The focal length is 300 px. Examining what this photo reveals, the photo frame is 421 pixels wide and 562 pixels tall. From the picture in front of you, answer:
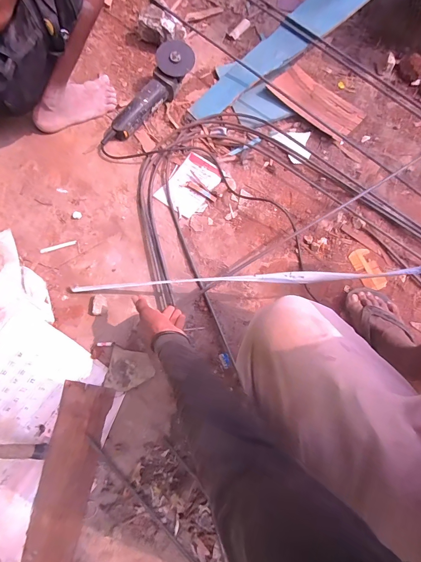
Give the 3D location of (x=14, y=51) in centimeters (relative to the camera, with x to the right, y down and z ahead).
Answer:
(-36.8, -43.1, 56.2)

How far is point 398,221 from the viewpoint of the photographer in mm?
724

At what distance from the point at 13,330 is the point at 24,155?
1.479 ft

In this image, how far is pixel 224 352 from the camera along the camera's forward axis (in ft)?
2.112

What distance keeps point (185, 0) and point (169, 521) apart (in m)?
1.369

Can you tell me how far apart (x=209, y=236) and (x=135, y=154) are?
29.8 centimetres

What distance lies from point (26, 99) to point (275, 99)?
1.991 feet

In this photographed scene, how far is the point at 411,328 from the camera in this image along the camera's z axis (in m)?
0.660

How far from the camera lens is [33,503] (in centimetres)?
57.0

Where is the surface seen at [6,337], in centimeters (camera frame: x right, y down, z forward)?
(-43.3, 11.9, 63.6)

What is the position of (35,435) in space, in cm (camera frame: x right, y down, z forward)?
(-35.0, 30.9, 59.8)

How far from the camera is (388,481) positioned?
28.5cm

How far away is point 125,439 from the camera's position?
60.1cm

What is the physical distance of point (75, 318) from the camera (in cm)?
66.9

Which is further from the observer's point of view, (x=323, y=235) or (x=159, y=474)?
(x=323, y=235)

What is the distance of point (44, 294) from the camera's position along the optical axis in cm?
67.7

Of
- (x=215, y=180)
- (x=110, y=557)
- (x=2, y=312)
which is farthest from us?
(x=215, y=180)

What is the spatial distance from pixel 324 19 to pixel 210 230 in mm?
616

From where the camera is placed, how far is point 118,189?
0.751 meters

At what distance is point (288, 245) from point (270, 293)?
5.08 inches

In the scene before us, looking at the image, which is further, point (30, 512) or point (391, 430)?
point (30, 512)

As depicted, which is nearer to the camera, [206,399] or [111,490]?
[206,399]

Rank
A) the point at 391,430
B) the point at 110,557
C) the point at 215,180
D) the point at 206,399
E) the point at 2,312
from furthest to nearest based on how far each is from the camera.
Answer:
the point at 215,180 > the point at 2,312 > the point at 110,557 > the point at 206,399 > the point at 391,430
